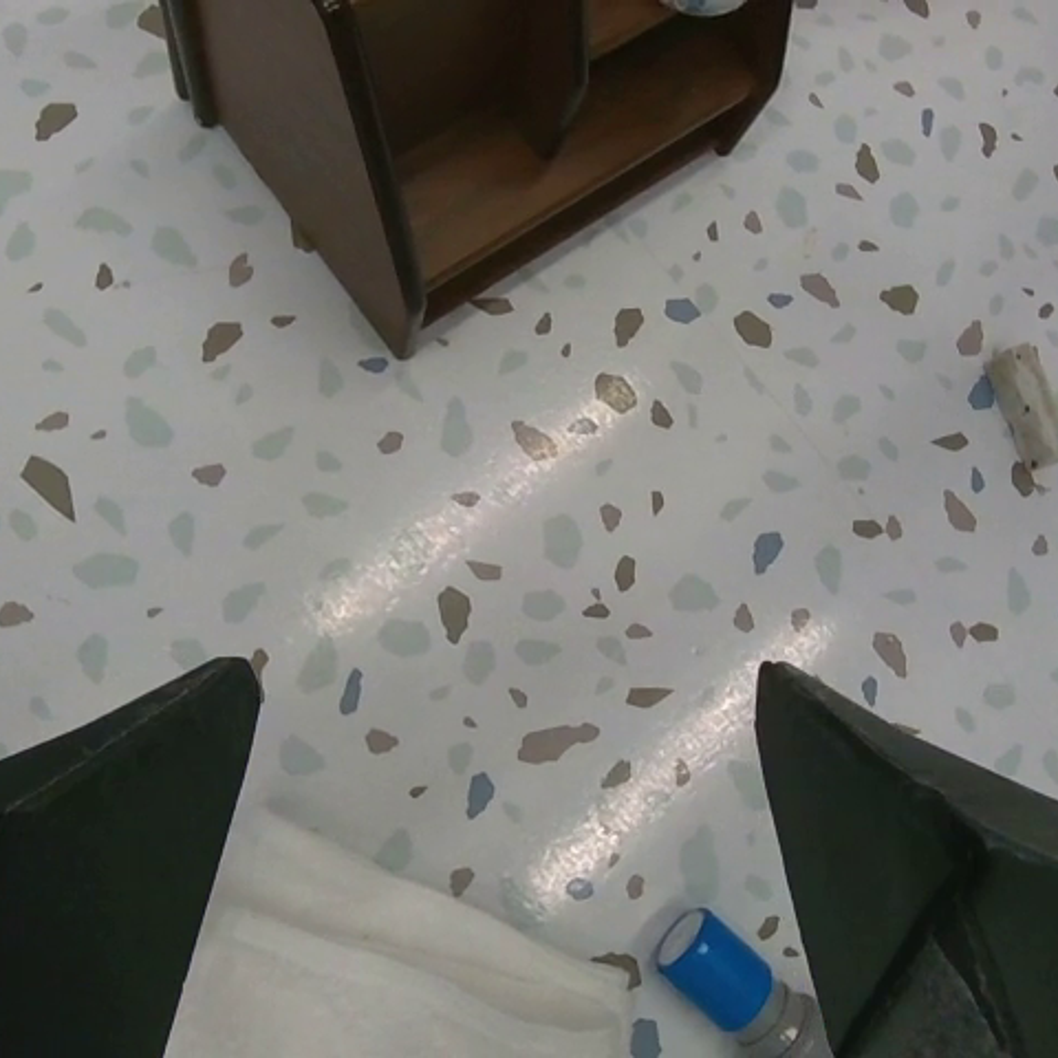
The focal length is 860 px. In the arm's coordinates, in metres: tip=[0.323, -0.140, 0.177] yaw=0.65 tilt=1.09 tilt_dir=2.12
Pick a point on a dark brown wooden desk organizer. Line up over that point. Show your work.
Dark brown wooden desk organizer: pixel (435, 137)
Spot straight below the gripper: (437, 712)
Error right in the picture: about -0.011 m
Error up in the picture: about 0.198 m
Picture right, in the arm's axes = (cos(yaw), sin(yaw)) = (cos(0.65), sin(0.65)) = (0.796, 0.605)
Picture up, in the arm's axes = (-sin(yaw), cos(yaw)) = (-0.605, 0.796)
Move = error right * picture right + error up * picture up = -0.011 * (0.796, 0.605) + 0.198 * (-0.605, 0.796) = (-0.129, 0.151) m
Goal = tip + move = (0.323, -0.140) + (-0.129, 0.151) = (0.194, 0.011) m
Distance to move = sqrt((-0.129)^2 + 0.151^2) = 0.199 m
Already lined up (within 0.02 m)? 0.199 >= 0.02, so no
